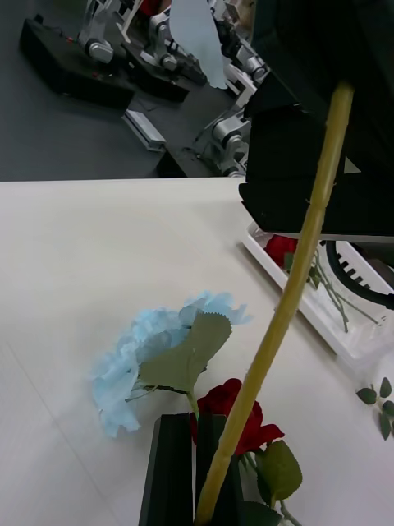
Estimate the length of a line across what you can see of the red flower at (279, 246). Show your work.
Actual span ≈ 4.7 cm
Edge pixels: (270, 240), (287, 252)
Apparent span = √((287 - 270)² + (252 - 240)²) = 21 px
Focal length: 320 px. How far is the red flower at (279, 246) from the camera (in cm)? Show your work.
Depth = focal length × actual span / apparent span = 320 × 4.7 / 21 = 71.6 cm
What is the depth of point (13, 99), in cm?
192.3
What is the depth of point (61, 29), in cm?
270.0
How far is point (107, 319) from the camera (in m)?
0.38
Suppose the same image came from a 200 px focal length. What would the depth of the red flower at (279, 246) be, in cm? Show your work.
Depth = focal length × actual span / apparent span = 200 × 4.7 / 21 = 44.8 cm
